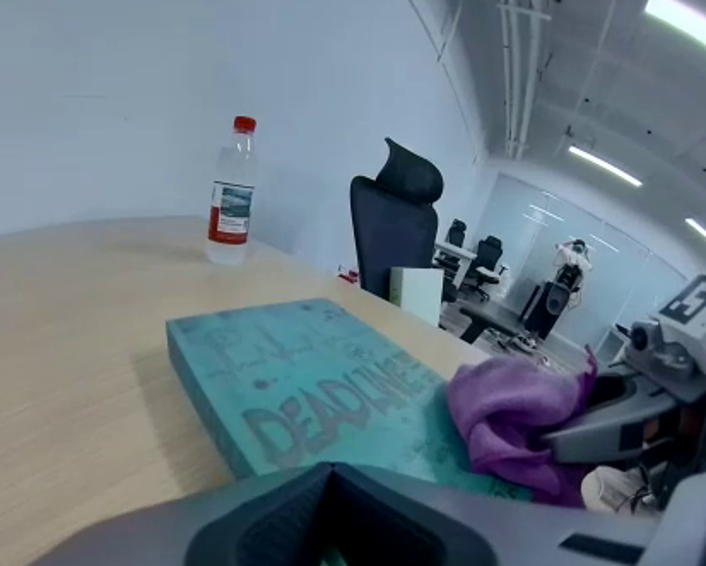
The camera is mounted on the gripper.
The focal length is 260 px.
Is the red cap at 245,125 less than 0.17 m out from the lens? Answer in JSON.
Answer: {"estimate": false}
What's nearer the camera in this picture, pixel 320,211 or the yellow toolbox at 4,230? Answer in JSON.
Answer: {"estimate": null}
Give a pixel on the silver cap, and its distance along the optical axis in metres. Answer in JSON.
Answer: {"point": null, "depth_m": null}
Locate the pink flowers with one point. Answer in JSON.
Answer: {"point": null}
